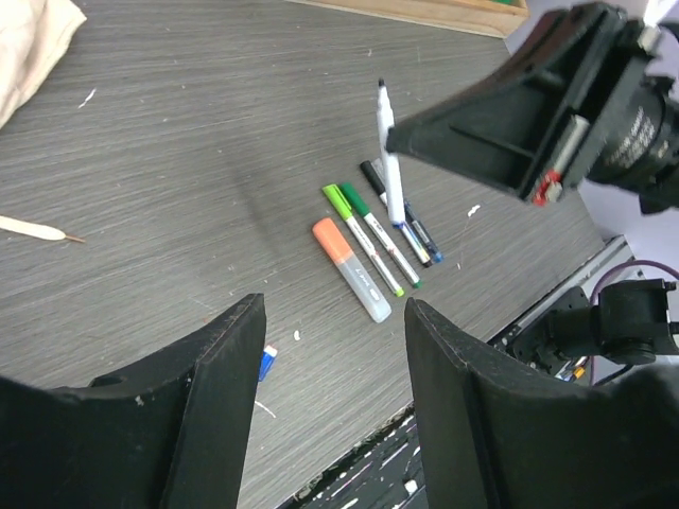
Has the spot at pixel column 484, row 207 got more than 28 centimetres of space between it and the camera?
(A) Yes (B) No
(A) Yes
